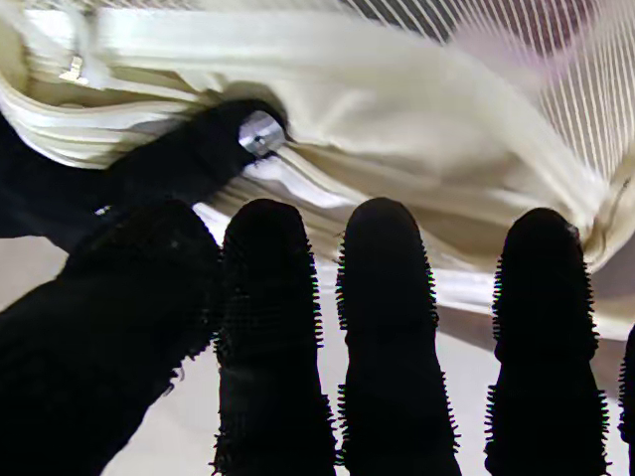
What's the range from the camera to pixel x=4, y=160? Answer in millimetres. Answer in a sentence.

From where the picture was taken, pixel x=4, y=160 is about 211 mm away.

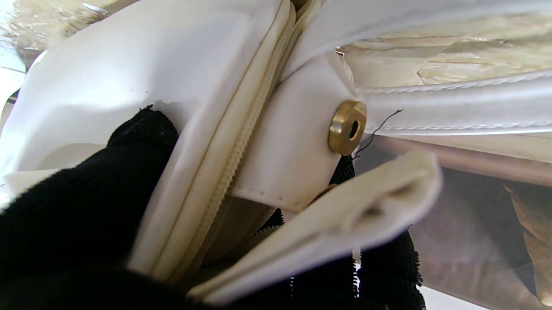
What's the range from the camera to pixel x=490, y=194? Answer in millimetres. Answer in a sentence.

From where the picture was taken, pixel x=490, y=194 is about 341 mm away.

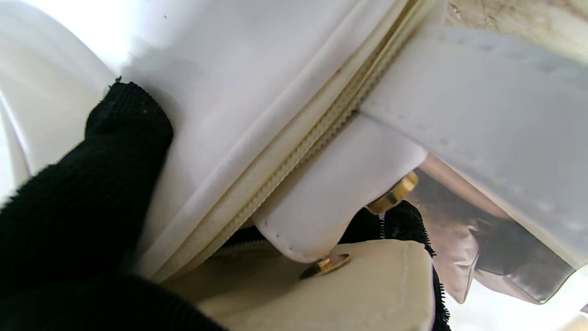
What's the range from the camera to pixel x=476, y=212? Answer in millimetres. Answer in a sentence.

From where the picture was taken, pixel x=476, y=212 is about 437 mm away.

